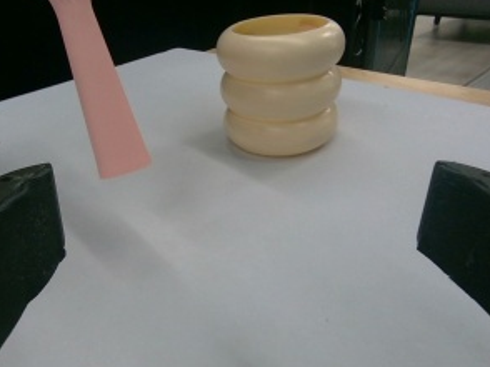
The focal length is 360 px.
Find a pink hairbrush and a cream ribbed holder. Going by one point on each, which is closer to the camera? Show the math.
Pink hairbrush: at (122, 155), depth ≈ 19.6 cm
Cream ribbed holder: at (280, 50), depth ≈ 25.8 cm
Comparison: 19.6 < 25.8
Closer: pink hairbrush
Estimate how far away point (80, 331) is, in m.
0.188
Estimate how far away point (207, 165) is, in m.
0.314
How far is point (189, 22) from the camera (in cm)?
101.9
